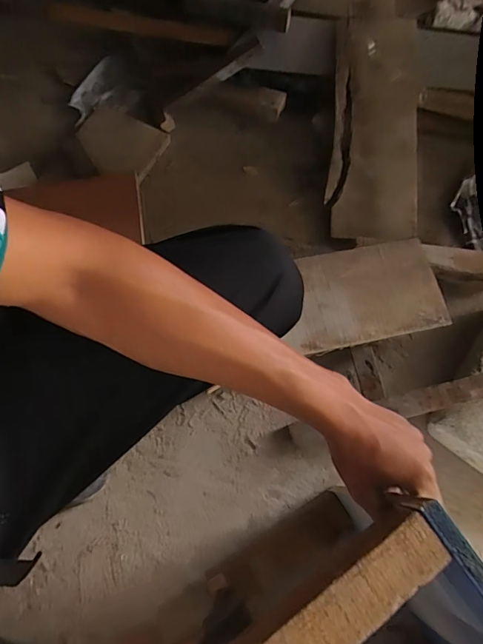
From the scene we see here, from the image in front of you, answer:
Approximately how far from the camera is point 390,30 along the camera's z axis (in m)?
0.769

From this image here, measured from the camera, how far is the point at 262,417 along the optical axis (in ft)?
2.029

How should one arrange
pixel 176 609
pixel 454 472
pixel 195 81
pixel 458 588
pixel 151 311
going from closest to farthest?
pixel 151 311 < pixel 458 588 < pixel 176 609 < pixel 454 472 < pixel 195 81

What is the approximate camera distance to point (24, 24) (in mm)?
849

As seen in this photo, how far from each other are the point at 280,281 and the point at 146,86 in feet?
1.931

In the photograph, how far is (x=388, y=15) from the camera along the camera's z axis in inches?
30.63

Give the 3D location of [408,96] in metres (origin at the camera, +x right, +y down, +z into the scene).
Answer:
(0.302, -0.407, 0.753)

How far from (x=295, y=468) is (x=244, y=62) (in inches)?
26.68

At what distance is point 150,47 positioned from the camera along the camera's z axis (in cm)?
80.0

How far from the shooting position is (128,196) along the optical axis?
2.190 feet

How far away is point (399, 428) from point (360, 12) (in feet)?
2.610

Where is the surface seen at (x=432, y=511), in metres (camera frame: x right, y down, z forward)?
(0.142, 0.140, 0.309)

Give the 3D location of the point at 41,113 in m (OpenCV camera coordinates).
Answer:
(-0.384, -0.400, 0.800)

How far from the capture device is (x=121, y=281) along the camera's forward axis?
268 millimetres

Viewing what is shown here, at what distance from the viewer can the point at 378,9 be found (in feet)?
2.550

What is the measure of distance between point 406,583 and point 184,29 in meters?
0.921

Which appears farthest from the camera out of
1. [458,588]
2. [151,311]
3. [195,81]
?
[195,81]

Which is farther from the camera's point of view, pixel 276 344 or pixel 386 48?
pixel 386 48

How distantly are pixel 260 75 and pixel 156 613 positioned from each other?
0.868 m

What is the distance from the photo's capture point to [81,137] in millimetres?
736

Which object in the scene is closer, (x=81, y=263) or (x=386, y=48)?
(x=81, y=263)

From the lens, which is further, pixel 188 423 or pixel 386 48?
pixel 386 48

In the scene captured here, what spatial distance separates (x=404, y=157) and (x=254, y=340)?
587 millimetres
